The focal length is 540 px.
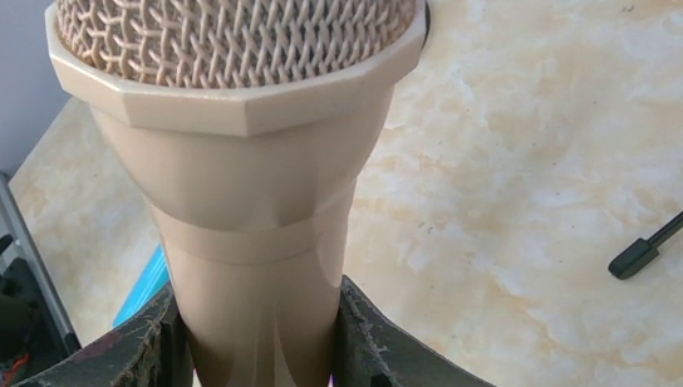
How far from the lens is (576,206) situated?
30.8 centimetres

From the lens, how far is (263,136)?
0.230 feet

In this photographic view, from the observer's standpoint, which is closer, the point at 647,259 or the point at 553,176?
the point at 647,259

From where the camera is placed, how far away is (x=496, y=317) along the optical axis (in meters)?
0.303

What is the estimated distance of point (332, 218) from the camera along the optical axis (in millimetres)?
93

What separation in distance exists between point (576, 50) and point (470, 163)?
0.302ft

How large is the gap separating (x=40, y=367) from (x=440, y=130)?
0.409 meters

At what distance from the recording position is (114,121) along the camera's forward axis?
0.233 ft

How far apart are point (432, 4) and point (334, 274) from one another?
36.2cm

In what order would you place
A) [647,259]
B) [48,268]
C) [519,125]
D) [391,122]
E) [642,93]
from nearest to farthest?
[647,259] < [642,93] < [519,125] < [391,122] < [48,268]

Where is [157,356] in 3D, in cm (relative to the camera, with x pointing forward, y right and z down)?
(9.0, -3.2, 2.8)

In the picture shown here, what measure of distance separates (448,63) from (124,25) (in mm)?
351

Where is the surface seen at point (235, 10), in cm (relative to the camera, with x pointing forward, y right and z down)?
(6.4, -1.3, -2.2)

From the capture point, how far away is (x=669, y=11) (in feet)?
1.083

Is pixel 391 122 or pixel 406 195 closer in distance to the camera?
pixel 406 195

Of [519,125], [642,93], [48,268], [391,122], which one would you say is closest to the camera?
[642,93]

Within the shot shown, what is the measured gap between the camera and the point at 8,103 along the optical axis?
2.217 feet

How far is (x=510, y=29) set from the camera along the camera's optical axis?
1.243ft

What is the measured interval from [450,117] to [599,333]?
6.37 inches

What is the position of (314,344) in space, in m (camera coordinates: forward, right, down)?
(0.111, -0.006, 0.031)

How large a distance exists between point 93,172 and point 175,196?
1.820 ft

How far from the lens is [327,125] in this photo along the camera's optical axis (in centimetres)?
7.4

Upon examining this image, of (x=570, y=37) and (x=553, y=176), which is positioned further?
(x=570, y=37)
